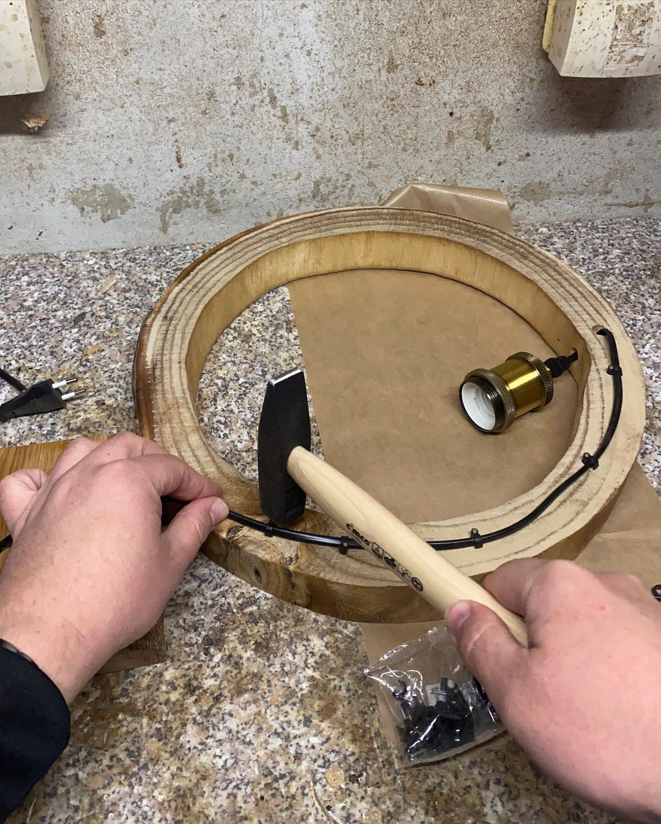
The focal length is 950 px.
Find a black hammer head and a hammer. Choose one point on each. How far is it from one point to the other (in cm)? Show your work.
Black hammer head: pixel (280, 445), depth ~ 60.4 cm
Hammer: pixel (351, 502), depth ~ 57.4 cm
Gap in the image plane ~ 5.6 cm
Depth gap = 60.4 - 57.4 = 3.0 cm
Total distance = sqrt(gap in the image plane**2 + depth gap**2) = sqrt(5.6**2 + 3.0**2) = 6.4 cm
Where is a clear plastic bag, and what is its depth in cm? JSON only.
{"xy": [434, 699], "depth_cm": 60.2}
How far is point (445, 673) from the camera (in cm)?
61.1
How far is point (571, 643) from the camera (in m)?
0.467
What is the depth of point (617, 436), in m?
0.715
